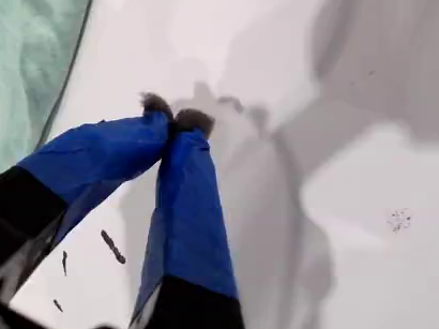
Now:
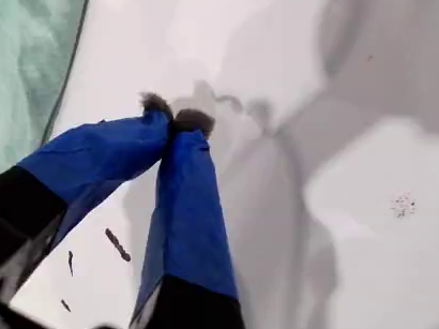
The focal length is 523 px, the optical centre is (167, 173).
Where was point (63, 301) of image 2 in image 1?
[56, 302]
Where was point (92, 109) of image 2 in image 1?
[92, 110]
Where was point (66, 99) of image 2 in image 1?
[66, 99]
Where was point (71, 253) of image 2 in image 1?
[65, 253]
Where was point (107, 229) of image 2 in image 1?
[103, 231]
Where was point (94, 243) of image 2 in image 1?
[90, 245]
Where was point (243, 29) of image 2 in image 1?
[246, 36]
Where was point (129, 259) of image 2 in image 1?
[123, 262]
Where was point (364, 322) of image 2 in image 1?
out of view
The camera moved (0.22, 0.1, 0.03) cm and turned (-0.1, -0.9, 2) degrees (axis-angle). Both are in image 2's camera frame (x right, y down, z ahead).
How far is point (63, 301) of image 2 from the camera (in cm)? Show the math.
In image 1: (56, 302)
Lens distortion: small
Corrected for the turn = (56, 302) rotated by (0.1, 0.9, -2) degrees = (69, 304)
Disparity in x = 69 − 63 = 6 px, too small to triangulate
Depth ≈ 25.2 cm
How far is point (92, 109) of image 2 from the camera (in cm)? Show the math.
In image 1: (92, 110)
Lens distortion: small
Corrected for the turn = (92, 110) rotated by (0.1, 0.9, -2) degrees = (98, 112)
Disparity in x = 98 − 92 = 6 px, too small to triangulate
Depth ≈ 21.9 cm
